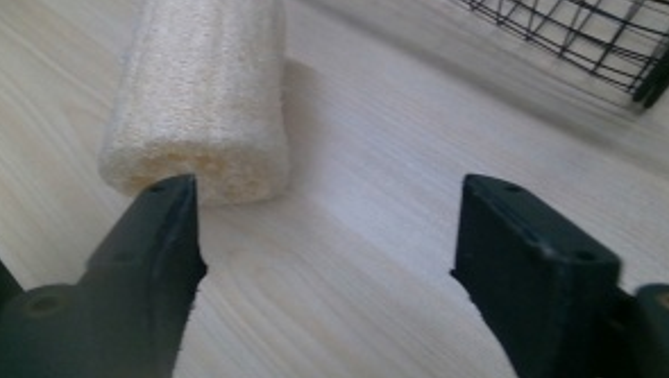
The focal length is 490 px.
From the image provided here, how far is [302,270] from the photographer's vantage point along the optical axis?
18.6cm

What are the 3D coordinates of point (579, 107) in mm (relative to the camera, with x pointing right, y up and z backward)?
(89, 30, -189)

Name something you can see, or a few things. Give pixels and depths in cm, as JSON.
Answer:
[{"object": "loofah roll", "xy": [202, 78], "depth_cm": 15.2}]

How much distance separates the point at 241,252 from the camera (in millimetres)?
193

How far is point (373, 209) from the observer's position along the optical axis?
0.190 metres

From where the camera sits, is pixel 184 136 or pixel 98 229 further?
pixel 98 229

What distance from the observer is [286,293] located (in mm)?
185

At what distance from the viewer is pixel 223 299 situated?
188 millimetres

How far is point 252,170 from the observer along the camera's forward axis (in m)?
0.165

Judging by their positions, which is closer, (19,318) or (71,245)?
(19,318)

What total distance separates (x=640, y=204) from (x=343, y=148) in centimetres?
10.4

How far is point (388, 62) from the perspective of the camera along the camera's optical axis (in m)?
0.211

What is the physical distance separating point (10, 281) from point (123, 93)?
0.205 m

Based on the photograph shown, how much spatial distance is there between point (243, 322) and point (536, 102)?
0.451 feet

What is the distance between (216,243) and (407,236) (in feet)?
0.246

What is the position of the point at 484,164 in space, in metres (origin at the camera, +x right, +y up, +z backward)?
(0.055, 0.009, -0.189)

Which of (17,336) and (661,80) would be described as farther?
(661,80)

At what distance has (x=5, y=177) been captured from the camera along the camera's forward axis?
22.8 cm
